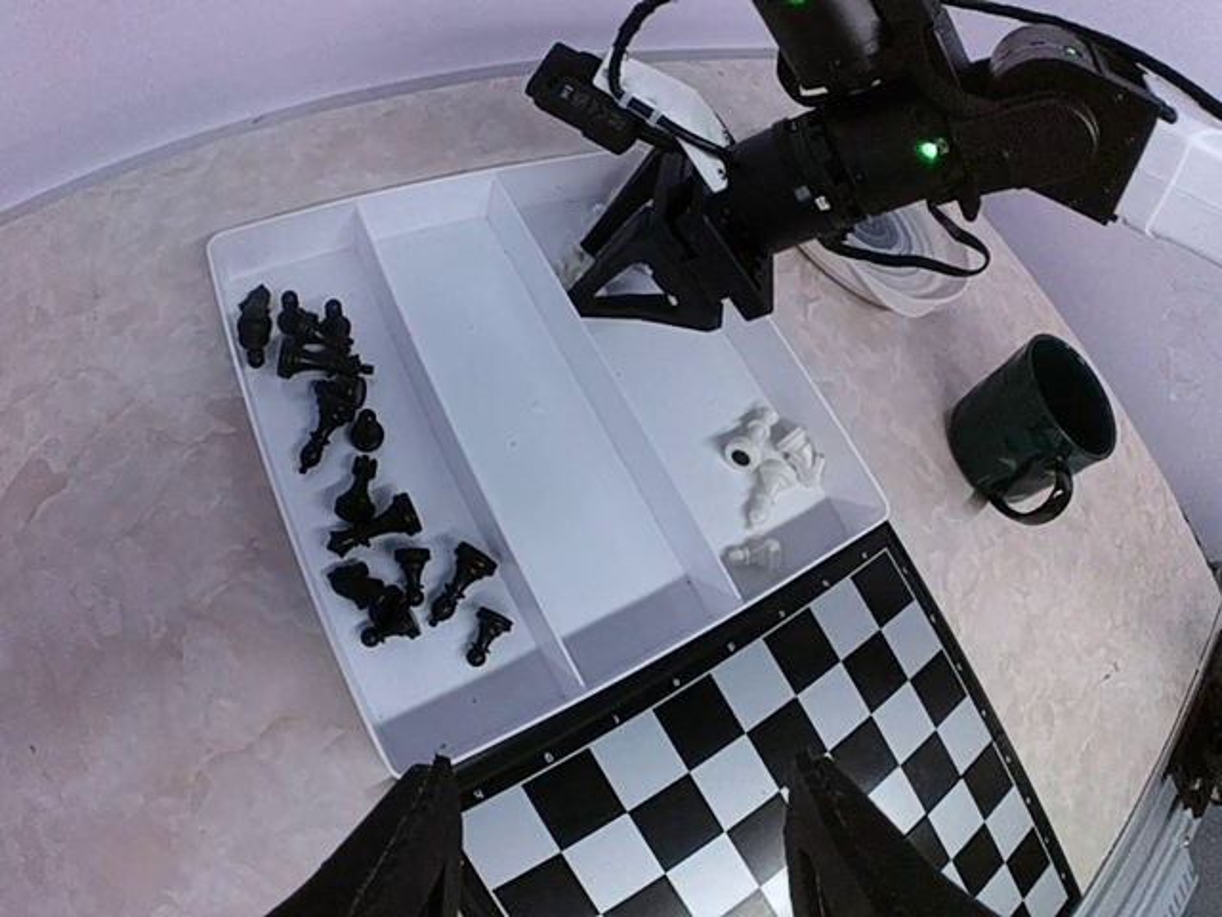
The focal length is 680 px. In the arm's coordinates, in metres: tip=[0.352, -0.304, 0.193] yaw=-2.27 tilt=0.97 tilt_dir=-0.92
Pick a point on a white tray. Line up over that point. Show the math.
White tray: pixel (554, 438)
Where the gripper would land: (489, 785)
Offset right in the image: about 0.026 m
Offset up in the image: about 0.160 m
Image right, in the arm's axes = (cos(yaw), sin(yaw)) = (cos(-2.27), sin(-2.27)) = (-0.644, -0.765)
Image up, in the arm's axes = (-sin(yaw), cos(yaw)) = (0.765, -0.644)
Move = offset right * image right + offset up * image up = 0.026 * (-0.644, -0.765) + 0.160 * (0.765, -0.644) = (0.106, -0.123) m
Target = tip + move = (0.352, -0.304) + (0.106, -0.123) = (0.458, -0.427) m
Distance to move = sqrt(0.106^2 + (-0.123)^2) = 0.162 m
Lined up before the move (within 0.02 m)? 0.162 >= 0.02, so no
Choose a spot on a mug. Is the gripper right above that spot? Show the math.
Mug: pixel (1037, 421)
Where the gripper would land: (489, 785)
Offset right in the image: about 0.292 m
Offset up in the image: about 0.173 m
Image right, in the arm's axes = (cos(yaw), sin(yaw)) = (cos(-2.27), sin(-2.27)) = (-0.644, -0.765)
Image up, in the arm's axes = (-sin(yaw), cos(yaw)) = (0.765, -0.644)
Move = offset right * image right + offset up * image up = 0.292 * (-0.644, -0.765) + 0.173 * (0.765, -0.644) = (-0.056, -0.335) m
Target = tip + move = (0.352, -0.304) + (-0.056, -0.335) = (0.296, -0.639) m
Distance to move = sqrt((-0.056)^2 + (-0.335)^2) = 0.340 m
Lined up (within 0.02 m)? 0.340 >= 0.02, so no
